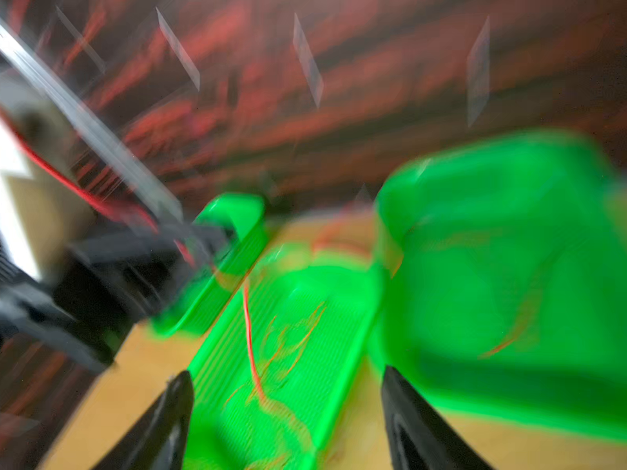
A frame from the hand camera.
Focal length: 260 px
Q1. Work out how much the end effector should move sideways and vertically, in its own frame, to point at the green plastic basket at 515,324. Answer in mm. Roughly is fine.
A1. right: 308 mm and down: 171 mm

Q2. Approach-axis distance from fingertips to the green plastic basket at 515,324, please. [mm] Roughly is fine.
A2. ~194 mm

